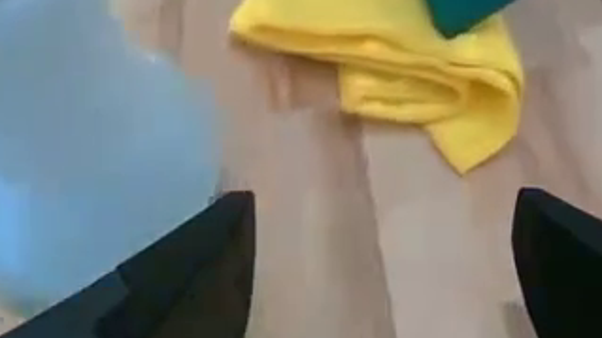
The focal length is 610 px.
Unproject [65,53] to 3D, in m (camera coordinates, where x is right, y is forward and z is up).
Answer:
(-0.041, 0.108, 0.020)

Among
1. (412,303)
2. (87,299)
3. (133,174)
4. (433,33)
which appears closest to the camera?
(87,299)

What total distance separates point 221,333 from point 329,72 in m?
0.26

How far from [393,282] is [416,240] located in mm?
23

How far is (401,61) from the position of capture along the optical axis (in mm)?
313

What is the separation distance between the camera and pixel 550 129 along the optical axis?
0.31 meters

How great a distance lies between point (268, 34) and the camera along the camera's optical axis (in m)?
0.33

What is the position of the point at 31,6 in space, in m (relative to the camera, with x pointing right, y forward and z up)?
(-0.042, 0.096, 0.026)

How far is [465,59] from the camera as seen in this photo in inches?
12.13

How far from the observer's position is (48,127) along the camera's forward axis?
0.12 metres

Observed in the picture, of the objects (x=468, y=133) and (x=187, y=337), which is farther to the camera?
(x=468, y=133)

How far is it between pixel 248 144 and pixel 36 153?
0.604ft

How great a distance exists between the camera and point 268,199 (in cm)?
28.9

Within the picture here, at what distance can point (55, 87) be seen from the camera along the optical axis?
11.2 centimetres

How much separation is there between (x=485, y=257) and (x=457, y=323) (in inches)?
1.32

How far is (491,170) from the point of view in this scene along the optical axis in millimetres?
296

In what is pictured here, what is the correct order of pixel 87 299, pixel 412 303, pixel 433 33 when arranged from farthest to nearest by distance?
pixel 433 33 > pixel 412 303 > pixel 87 299

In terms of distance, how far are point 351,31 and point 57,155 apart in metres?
0.22

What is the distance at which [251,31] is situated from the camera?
33.6 centimetres

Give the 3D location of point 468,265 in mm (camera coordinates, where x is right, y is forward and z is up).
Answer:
(74, 271, -42)

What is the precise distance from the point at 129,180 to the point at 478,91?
0.718ft

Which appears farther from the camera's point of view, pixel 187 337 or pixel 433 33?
pixel 433 33

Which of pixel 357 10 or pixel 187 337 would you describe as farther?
pixel 357 10
